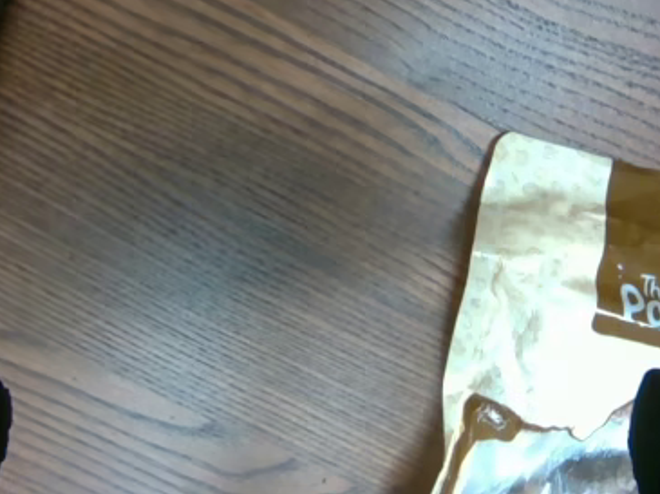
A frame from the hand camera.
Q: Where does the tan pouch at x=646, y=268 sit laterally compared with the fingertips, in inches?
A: Roughly 4.7 inches right.
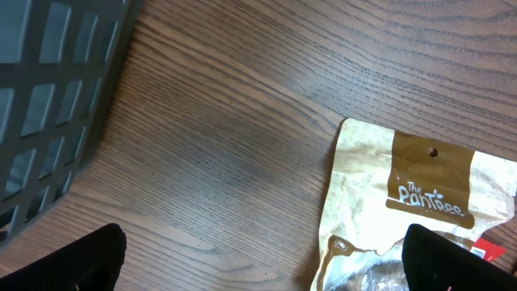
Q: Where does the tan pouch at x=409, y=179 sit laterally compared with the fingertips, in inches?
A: Roughly 4.7 inches right.
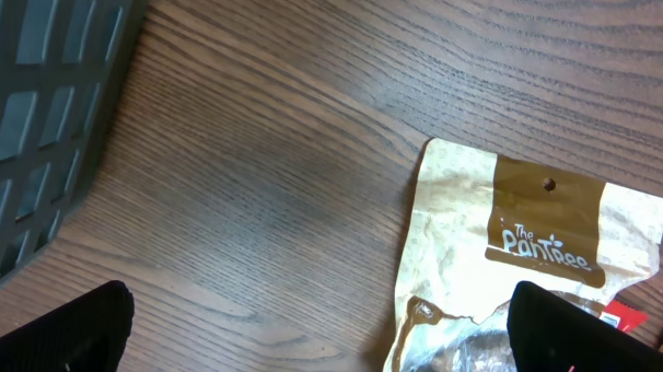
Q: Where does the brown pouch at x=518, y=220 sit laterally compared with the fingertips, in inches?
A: Roughly 4.7 inches right.
